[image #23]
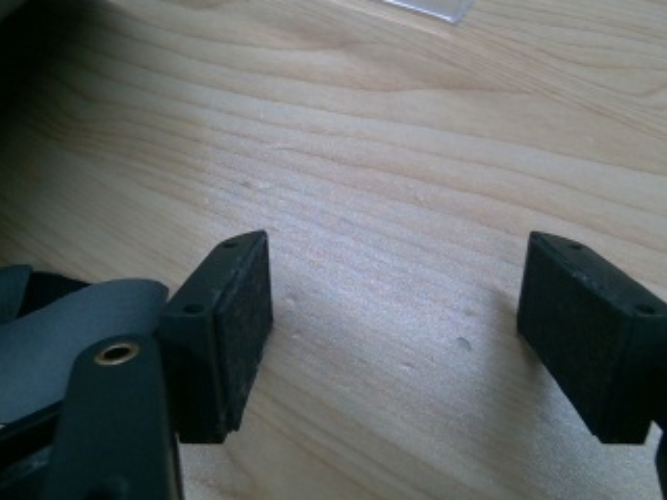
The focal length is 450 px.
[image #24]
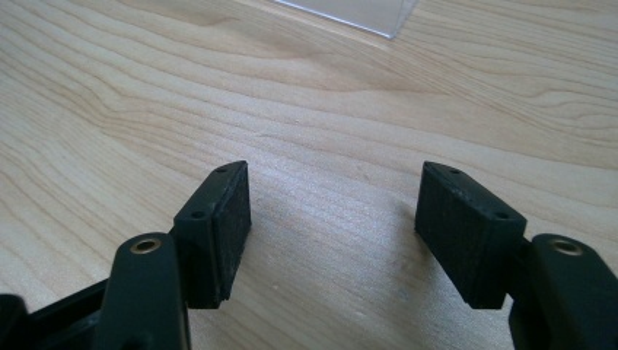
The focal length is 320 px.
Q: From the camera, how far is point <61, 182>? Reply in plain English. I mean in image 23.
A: It's roughly 5.4 inches from the lens.
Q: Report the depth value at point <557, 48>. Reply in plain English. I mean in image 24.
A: I'd say 6.1 inches.
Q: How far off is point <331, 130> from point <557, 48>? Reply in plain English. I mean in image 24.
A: Straight line: 4.9 inches.
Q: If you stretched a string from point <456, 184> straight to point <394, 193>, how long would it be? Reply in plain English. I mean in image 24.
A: About 1.5 inches.
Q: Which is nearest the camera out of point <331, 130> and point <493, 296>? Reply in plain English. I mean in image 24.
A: The nearer one is point <493, 296>.
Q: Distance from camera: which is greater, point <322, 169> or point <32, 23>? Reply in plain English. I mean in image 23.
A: The more distant is point <32, 23>.
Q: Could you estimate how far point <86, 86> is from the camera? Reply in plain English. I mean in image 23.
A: Its depth is about 6.1 inches.
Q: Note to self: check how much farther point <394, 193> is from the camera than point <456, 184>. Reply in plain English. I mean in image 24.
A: Around 1.5 inches, I think.
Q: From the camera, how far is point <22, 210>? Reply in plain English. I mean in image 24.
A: The depth is 4.5 inches.
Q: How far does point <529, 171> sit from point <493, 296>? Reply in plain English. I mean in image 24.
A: approx 2.9 inches
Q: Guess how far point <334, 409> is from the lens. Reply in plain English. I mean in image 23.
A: The camera is 4.0 inches from point <334, 409>.
